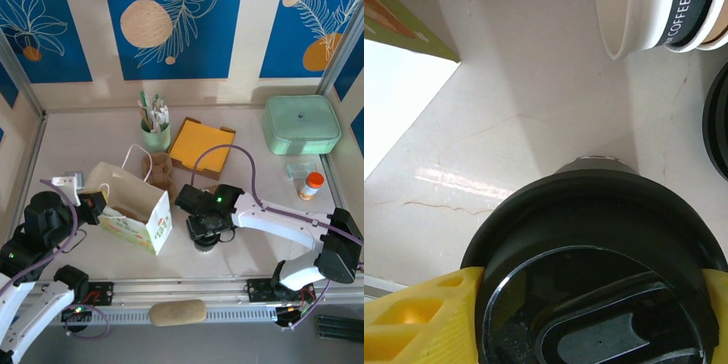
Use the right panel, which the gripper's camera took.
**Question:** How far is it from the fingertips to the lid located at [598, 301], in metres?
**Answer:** It's 0.015 metres.

